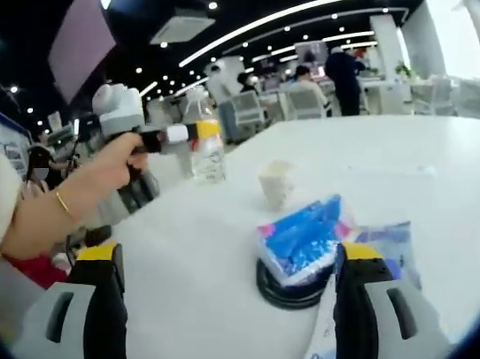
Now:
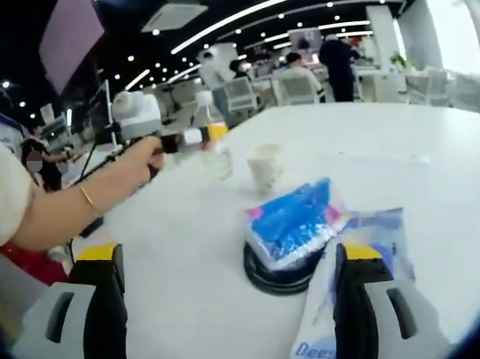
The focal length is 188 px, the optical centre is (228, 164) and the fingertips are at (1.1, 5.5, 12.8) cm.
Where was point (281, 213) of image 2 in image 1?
[293, 230]
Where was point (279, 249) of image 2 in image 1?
[292, 266]
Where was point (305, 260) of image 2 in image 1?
[316, 275]
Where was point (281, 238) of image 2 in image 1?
[293, 254]
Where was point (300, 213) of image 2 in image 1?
[312, 230]
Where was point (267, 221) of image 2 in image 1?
[279, 238]
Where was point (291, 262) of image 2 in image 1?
[303, 277]
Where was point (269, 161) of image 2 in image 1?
[280, 178]
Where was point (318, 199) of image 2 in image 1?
[329, 215]
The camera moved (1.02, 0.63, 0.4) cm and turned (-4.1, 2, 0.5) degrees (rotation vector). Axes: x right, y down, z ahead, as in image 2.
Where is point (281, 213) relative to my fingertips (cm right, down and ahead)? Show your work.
Match in image 1: (293, 230)
Lens distortion: small
With the camera's turn undone = (293, 230) rotated by (4.1, -2, -0.5) degrees = (285, 214)
Disparity in x = 285 − 281 = 4 px, too small to triangulate
Estimated depth ≈ 21.4 cm
Right of the camera ≈ 6.4 cm
Down from the camera ≈ 5.9 cm
Offset = (right, down, depth) − fingertips = (6.4, 5.9, 21.4) − (1.1, 5.5, 12.8) = (5.3, 0.4, 8.6) cm
Between the fingers? no
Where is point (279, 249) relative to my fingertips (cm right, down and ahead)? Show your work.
Match in image 1: (292, 266)
Lens distortion: too large to triangulate
Estimated depth ≈ 19.0 cm
Right of the camera ≈ 5.7 cm
Down from the camera ≈ 9.6 cm
Offset = (right, down, depth) − fingertips = (5.7, 9.6, 19.0) − (1.1, 5.5, 12.8) = (4.6, 4.1, 6.2) cm
Between the fingers? no
